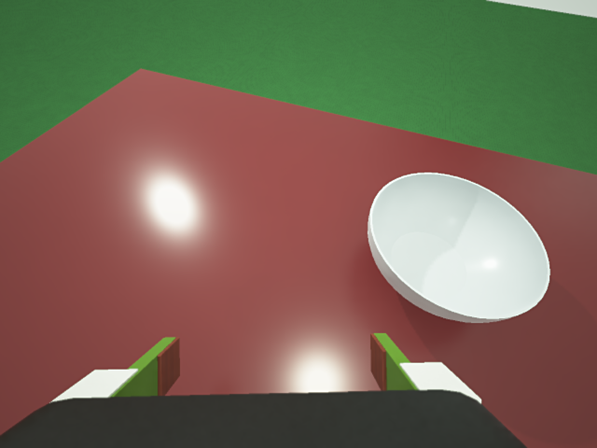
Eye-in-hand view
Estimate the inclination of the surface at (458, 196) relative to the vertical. 19°.
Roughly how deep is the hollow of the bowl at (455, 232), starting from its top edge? 5.0 centimetres.
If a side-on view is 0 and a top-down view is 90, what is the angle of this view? 54°.
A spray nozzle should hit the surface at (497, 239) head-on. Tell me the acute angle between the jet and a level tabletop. 32°.
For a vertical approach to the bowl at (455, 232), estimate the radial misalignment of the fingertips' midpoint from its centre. 16.6 centimetres.
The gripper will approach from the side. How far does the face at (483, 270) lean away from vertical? 49°.
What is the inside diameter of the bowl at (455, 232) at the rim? 13.2 centimetres.
